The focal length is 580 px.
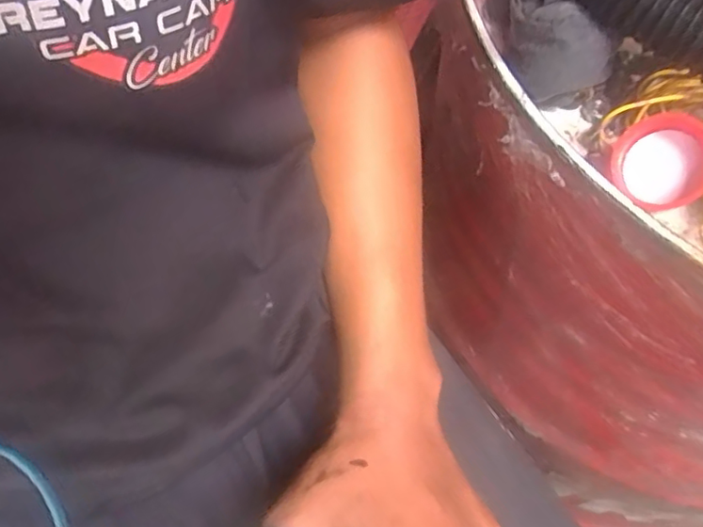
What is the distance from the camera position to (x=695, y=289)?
0.889ft

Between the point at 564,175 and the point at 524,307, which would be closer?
the point at 564,175

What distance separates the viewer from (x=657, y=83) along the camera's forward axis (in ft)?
1.049

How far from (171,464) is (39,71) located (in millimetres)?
171

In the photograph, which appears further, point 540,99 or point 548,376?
point 548,376

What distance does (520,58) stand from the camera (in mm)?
303

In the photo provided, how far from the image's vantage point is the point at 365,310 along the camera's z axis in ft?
0.970

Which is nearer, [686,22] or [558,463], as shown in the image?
[686,22]

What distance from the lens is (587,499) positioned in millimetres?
607

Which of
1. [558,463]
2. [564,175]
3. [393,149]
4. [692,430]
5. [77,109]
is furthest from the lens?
[558,463]

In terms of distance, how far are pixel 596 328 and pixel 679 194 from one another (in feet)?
0.382

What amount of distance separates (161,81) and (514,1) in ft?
0.653

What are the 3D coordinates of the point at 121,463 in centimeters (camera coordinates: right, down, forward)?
(-10.0, 8.7, 25.7)

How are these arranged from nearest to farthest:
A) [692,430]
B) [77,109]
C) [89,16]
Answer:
1. [89,16]
2. [77,109]
3. [692,430]

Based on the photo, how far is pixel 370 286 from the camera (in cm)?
29.9

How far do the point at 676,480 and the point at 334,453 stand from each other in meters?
0.339

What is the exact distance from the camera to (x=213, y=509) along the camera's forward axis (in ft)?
1.028

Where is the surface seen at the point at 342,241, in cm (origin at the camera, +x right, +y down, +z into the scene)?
(-0.5, -1.2, 31.1)

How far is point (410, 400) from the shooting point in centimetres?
28.7

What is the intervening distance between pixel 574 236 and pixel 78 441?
268 millimetres

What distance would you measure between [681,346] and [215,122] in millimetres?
272

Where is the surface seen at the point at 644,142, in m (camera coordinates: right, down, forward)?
(0.148, -0.061, 0.284)

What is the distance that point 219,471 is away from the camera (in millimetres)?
316
